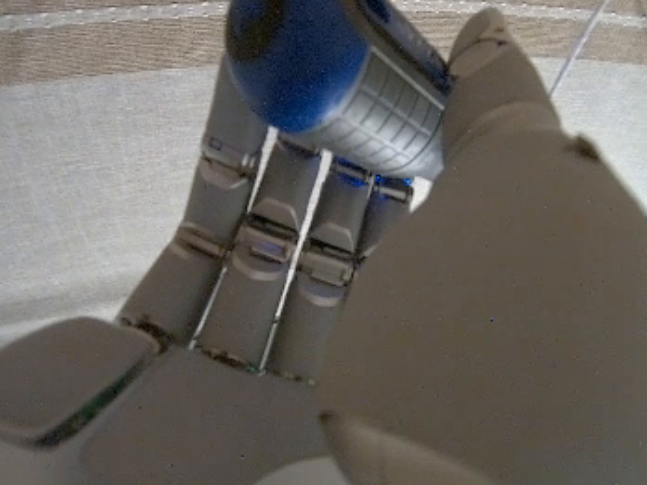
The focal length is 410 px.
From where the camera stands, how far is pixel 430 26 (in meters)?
0.528

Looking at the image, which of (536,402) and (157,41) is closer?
(536,402)

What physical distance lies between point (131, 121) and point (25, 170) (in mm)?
136

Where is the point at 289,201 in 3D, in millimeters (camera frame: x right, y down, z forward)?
(-9, -10, 116)

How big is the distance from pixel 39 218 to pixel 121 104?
0.190 m

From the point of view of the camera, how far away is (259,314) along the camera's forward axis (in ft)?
0.351

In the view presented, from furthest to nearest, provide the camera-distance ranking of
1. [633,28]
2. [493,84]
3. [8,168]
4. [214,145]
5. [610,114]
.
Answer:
[610,114], [633,28], [8,168], [214,145], [493,84]

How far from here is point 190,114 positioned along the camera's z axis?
521 millimetres

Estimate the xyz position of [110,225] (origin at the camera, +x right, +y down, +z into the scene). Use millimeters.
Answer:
(-293, -19, 590)

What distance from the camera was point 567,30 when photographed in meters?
0.580

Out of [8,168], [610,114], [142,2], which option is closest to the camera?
[142,2]

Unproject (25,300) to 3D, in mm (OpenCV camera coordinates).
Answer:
(-443, 82, 633)

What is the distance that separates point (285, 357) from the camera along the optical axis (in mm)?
108

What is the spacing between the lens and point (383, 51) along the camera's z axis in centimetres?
8.5

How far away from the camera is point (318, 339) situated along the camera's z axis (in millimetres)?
110

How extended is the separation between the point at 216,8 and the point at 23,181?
0.987 ft

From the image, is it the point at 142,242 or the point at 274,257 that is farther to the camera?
the point at 142,242

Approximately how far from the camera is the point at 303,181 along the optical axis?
0.118 m

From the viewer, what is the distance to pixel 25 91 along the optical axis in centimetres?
46.2

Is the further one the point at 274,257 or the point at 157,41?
the point at 157,41

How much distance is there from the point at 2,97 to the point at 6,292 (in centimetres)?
28.7

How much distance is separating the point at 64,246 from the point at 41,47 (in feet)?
0.815
